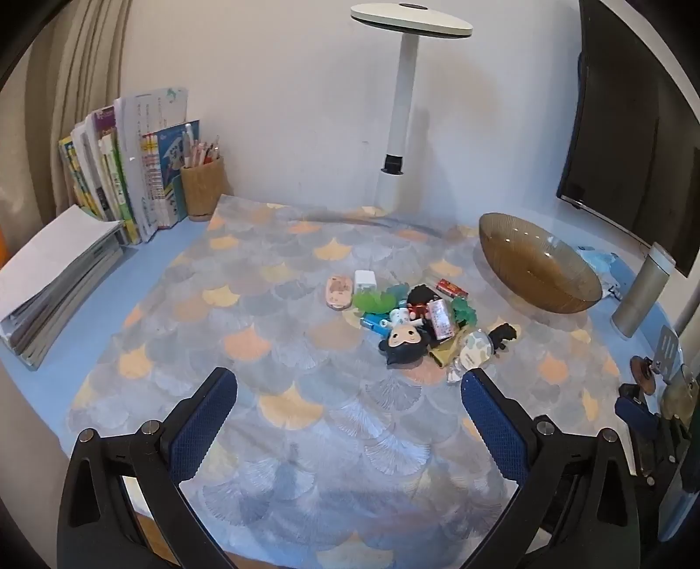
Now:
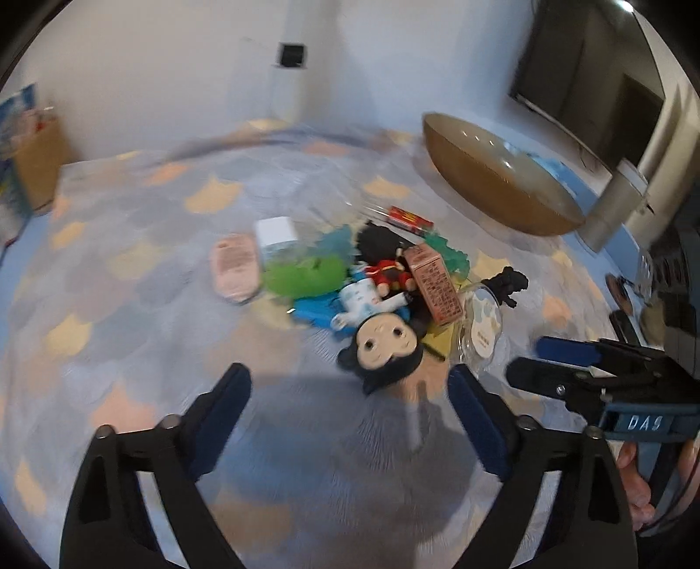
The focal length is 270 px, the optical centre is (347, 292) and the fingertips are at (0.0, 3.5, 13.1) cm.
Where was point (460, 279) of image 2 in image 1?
[469, 325]
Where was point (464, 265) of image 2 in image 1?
[472, 317]
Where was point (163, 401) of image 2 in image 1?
[279, 341]
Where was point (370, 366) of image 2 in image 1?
[392, 345]
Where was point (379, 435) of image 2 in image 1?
[389, 390]
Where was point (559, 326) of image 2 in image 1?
[552, 379]
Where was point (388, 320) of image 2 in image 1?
[408, 327]
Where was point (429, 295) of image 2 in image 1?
[434, 320]
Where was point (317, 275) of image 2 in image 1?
[380, 301]
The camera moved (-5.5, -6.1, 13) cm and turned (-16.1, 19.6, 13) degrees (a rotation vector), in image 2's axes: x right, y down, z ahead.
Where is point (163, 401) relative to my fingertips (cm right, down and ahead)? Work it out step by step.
In image 1: (279, 341)
Lens distortion: too large to triangulate
Depth by eye: about 12.3 cm
Right of the camera: about -10.9 cm
Down from the camera: about 6.4 cm
Offset = (right, down, depth) - fingertips = (-10.9, 6.4, 12.3) - (0.0, 3.5, 13.1) = (-10.9, 2.9, -0.8) cm
Would the fingertips close on that exact spot? no
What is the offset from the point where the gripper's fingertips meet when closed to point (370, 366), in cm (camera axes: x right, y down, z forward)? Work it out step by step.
In image 1: (392, 345)
Lens distortion: small
Corrected for the turn = (392, 345) rotated by (16.1, -19.6, -13) degrees = (301, 268)
Disparity in y = 268 - 366 = -98 px
Pixels from centre = 268 - 292 = -24 px
Depth = (focal length * move down - pixels from centre * move ahead) / disparity = (270 * (-6.1) - (-24) * 13) / (-98) = (-1647 - (-312)) / (-98) = -1335 / (-98) = 13.6 cm
Right of the camera = (x - centre x) * depth / focal length = (370 - 347) * 13.6 / 270 = 1.2 cm
Down from the camera = (y - centre y) * depth / focal length = (366 - 292) * 13.6 / 270 = 3.7 cm
Offset = (right, down, depth) - fingertips = (1.2, 3.7, 13.6) - (0.0, 3.5, 13.1) = (1.2, 0.2, 0.5) cm
Would the fingertips close on that exact spot? maybe
